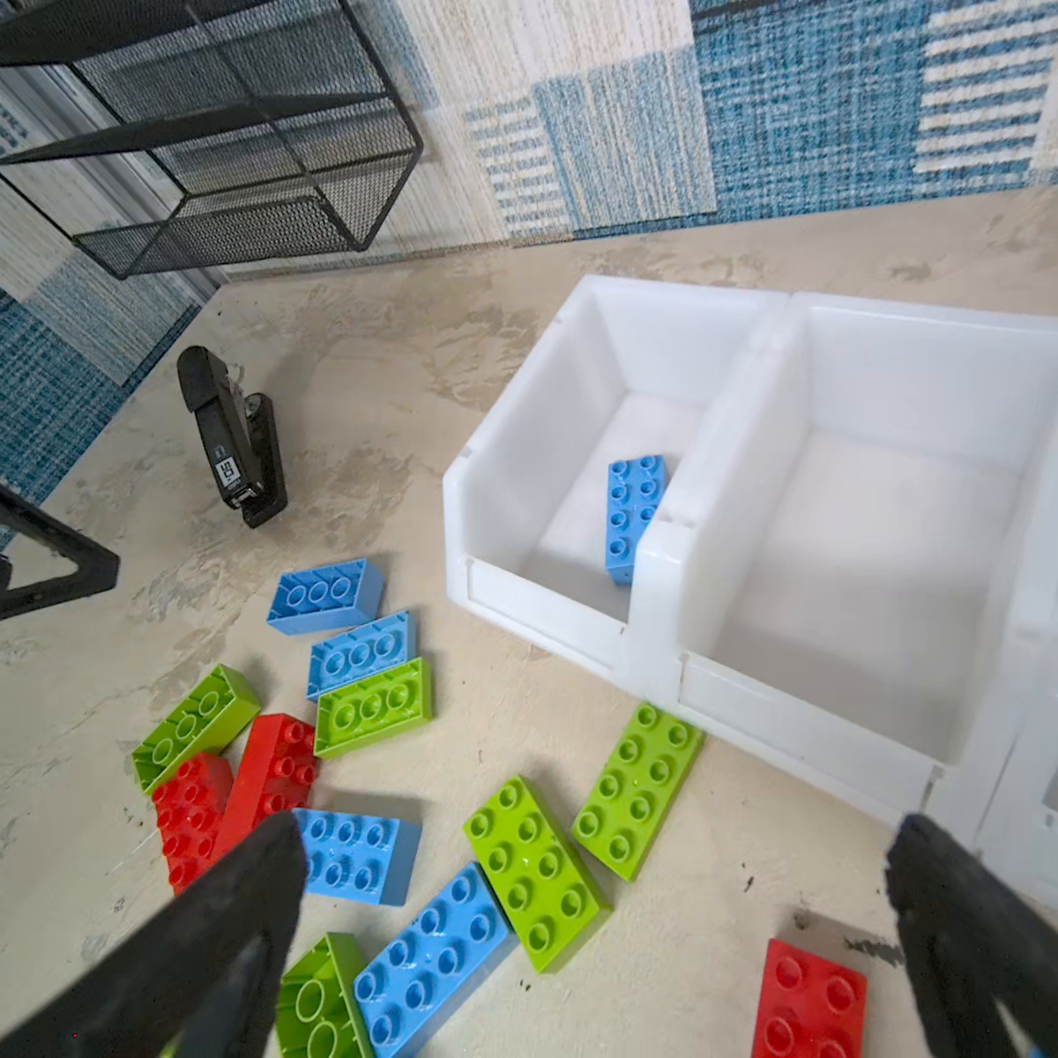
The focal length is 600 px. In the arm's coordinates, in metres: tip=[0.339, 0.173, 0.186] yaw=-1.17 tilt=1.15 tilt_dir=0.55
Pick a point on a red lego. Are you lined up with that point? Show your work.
Red lego: at (811, 1019)
Spot straight below the gripper: (736, 948)
Offset right in the image ~ 0.024 m
Offset up in the image ~ -0.020 m
Image right, in the arm's axes = (cos(yaw), sin(yaw)) = (cos(-1.17), sin(-1.17)) = (0.390, -0.921)
Image up, in the arm's axes = (-sin(yaw), cos(yaw)) = (0.921, 0.390)
Move = offset right * image right + offset up * image up = 0.024 * (0.390, -0.921) + (-0.020) * (0.921, 0.390) = (-0.009, -0.030) m
Target = tip + move = (0.339, 0.173) + (-0.009, -0.030) = (0.330, 0.143) m
Length of the move = sqrt((-0.009)**2 + (-0.030)**2) = 0.031 m
Lined up (within 0.02 m)? 0.031 >= 0.02, so no
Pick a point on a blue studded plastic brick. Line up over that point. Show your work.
Blue studded plastic brick: at (452, 945)
Spot straight below the gripper: (736, 948)
Offset right in the image ~ -0.108 m
Offset up in the image ~ 0.003 m
Image right, in the arm's axes = (cos(yaw), sin(yaw)) = (cos(-1.17), sin(-1.17)) = (0.390, -0.921)
Image up, in the arm's axes = (-sin(yaw), cos(yaw)) = (0.921, 0.390)
Move = offset right * image right + offset up * image up = -0.108 * (0.390, -0.921) + 0.003 * (0.921, 0.390) = (-0.039, 0.101) m
Target = tip + move = (0.339, 0.173) + (-0.039, 0.101) = (0.300, 0.274) m
Length of the move = sqrt((-0.039)**2 + 0.101**2) = 0.108 m
Lined up before moving (within 0.02 m)? 0.108 >= 0.02, so no
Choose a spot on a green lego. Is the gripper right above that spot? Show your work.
Green lego: at (558, 909)
Spot straight below the gripper: (736, 948)
Offset right in the image ~ -0.062 m
Offset up in the image ~ 0.012 m
Image right, in the arm's axes = (cos(yaw), sin(yaw)) = (cos(-1.17), sin(-1.17)) = (0.390, -0.921)
Image up, in the arm's axes = (-sin(yaw), cos(yaw)) = (0.921, 0.390)
Move = offset right * image right + offset up * image up = -0.062 * (0.390, -0.921) + 0.012 * (0.921, 0.390) = (-0.013, 0.062) m
Target = tip + move = (0.339, 0.173) + (-0.013, 0.062) = (0.326, 0.235) m
Length of the move = sqrt((-0.013)**2 + 0.062**2) = 0.063 m
Lined up (within 0.02 m)? 0.063 >= 0.02, so no
